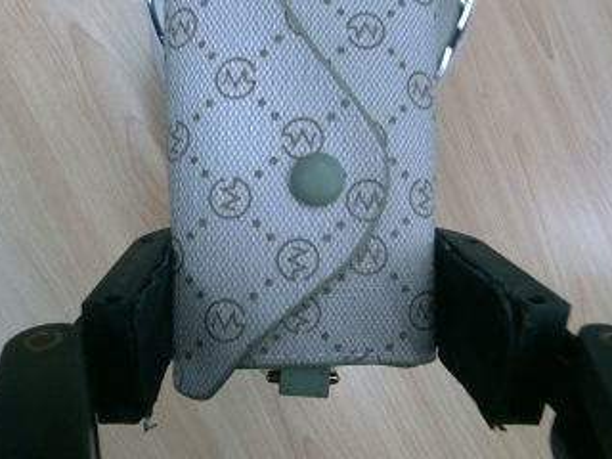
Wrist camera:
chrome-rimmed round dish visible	No.
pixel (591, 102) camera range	31.8 cm.
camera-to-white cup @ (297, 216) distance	White cup not visible.
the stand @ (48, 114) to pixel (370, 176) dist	Can't see any stand.
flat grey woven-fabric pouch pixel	(299, 180)
